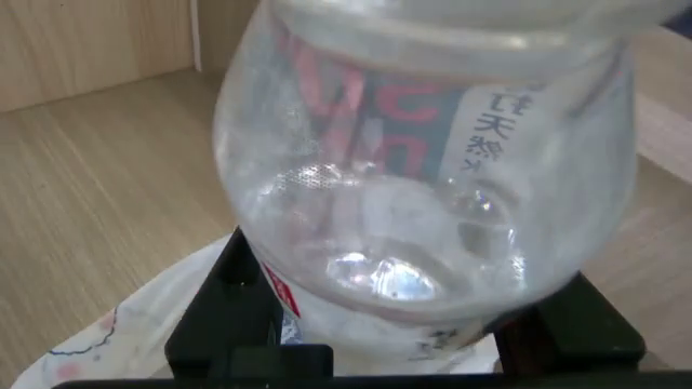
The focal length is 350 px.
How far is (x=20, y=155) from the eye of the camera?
0.385 m

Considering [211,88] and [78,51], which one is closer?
[78,51]

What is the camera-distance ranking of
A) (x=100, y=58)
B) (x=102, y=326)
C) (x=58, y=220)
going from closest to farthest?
(x=102, y=326), (x=58, y=220), (x=100, y=58)

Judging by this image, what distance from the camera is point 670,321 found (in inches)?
15.12

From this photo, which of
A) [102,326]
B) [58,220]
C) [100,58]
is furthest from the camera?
[100,58]

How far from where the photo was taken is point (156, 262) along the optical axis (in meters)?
0.352

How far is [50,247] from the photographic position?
1.092 ft

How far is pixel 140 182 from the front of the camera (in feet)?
1.335

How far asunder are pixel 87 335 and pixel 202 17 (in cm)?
43.0

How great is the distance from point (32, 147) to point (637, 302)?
70.8 centimetres

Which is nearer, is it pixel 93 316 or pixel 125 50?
pixel 93 316

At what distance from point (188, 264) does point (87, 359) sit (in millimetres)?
97

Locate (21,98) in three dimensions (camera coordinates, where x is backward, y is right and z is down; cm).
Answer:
(-41.6, -38.5, -11.2)

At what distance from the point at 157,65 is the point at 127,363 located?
0.411 m

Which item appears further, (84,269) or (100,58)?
(100,58)

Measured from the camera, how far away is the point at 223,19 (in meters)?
0.526

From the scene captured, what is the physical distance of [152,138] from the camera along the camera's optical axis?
453mm

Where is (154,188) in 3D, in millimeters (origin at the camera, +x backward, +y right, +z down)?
(-406, -220, -5)

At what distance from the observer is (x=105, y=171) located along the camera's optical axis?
402 millimetres

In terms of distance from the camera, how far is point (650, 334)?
1.319 feet

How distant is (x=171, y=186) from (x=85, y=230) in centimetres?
9.6

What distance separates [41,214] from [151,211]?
0.324ft

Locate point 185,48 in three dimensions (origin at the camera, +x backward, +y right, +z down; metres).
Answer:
(-0.524, -0.238, -0.217)
